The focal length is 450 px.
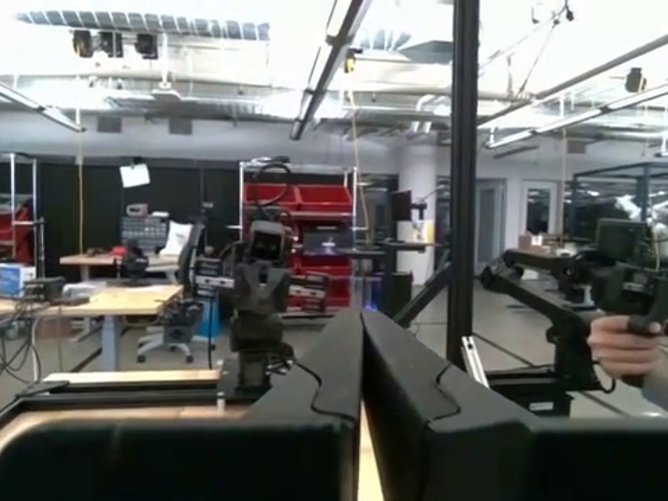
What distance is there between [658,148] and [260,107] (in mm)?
4629

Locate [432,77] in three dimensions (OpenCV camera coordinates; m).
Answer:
(0.974, -1.729, 4.535)

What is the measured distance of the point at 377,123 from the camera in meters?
5.29

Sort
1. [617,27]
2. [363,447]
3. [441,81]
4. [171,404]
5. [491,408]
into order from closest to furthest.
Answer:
1. [491,408]
2. [363,447]
3. [171,404]
4. [617,27]
5. [441,81]

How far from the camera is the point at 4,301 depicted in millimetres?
1956

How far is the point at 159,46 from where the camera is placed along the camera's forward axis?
422.5 cm

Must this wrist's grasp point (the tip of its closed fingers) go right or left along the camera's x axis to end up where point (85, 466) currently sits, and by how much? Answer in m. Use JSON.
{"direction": "left", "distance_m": 0.026}

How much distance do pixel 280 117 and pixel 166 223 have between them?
171.6 cm

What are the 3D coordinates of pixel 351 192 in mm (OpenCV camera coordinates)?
(185, -634, 4983)

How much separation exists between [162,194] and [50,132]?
4.488 feet

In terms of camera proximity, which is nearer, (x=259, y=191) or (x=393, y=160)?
(x=259, y=191)

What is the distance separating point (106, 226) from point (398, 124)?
347.0cm

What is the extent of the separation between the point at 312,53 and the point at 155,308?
3.09 metres

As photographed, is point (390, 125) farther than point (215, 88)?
Yes

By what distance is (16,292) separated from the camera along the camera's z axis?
205.3cm

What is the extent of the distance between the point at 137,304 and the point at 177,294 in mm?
329

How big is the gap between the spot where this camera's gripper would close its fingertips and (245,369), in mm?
693

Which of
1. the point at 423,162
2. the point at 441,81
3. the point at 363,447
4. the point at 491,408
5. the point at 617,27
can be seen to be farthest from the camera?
the point at 423,162

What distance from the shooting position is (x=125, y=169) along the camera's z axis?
4.83 meters

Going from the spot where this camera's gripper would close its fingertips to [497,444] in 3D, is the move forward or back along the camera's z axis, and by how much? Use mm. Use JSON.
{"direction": "back", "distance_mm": 68}

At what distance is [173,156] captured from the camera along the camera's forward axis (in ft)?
16.36

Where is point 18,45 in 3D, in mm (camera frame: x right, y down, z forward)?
(-2885, -1879, 4005)

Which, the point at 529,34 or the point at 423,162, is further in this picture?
the point at 423,162

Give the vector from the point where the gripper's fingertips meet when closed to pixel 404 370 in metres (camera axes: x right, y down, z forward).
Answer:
(0.005, -0.001, -0.036)

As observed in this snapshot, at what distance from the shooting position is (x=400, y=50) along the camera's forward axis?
12.956 feet

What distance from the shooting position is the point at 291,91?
4762 mm

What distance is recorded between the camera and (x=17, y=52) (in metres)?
4.07
